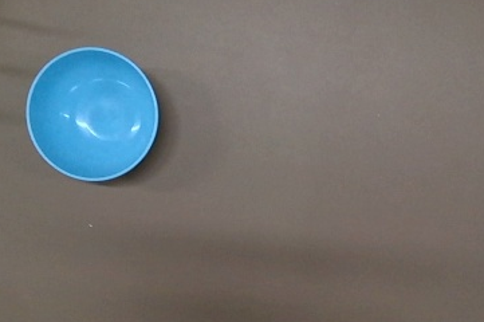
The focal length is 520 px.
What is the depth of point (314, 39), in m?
0.566
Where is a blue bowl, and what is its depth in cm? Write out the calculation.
Pixel: (91, 101)
Endpoints: (92, 47), (92, 180)
Size in pixels = 180 − 47 = 133 px
Actual size ≈ 13.5 cm
Depth = focal length × actual size / size in pixels = 520 × 13.5 / 133 = 52.8 cm
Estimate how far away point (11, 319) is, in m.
0.589
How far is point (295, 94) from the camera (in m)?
0.570
